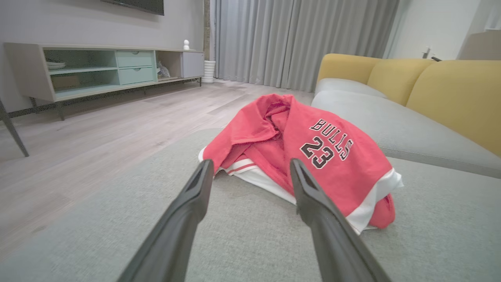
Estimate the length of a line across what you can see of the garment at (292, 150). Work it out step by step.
Actual size ≈ 22.0 cm
Edges: (228, 123), (389, 191)
Size in pixels = √((389 - 228)² + (191 - 123)²) = 175 px
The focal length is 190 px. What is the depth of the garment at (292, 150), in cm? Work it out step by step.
Distance from the camera = focal length × actual size / size in pixels = 190 × 22.0 / 175 = 23.9 cm
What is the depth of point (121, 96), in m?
2.02
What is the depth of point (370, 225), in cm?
22.2
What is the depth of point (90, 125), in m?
1.32
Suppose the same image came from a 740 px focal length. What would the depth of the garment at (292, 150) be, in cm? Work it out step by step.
Distance from the camera = focal length × actual size / size in pixels = 740 × 22.0 / 175 = 93.0 cm
